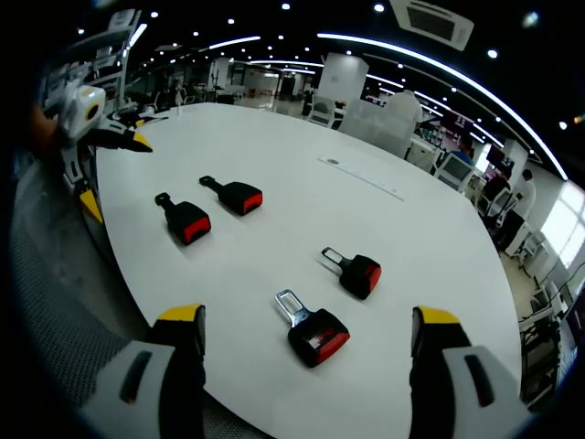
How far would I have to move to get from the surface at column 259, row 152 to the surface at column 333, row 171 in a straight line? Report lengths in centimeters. 26.2
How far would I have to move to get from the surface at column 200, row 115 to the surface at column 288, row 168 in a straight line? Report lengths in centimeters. 134.5
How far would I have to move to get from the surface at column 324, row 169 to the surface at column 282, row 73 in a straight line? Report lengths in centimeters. 670.1
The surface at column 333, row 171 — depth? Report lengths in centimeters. 51.1
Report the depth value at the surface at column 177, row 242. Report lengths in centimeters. 29.0
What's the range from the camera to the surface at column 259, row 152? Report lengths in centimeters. 60.5
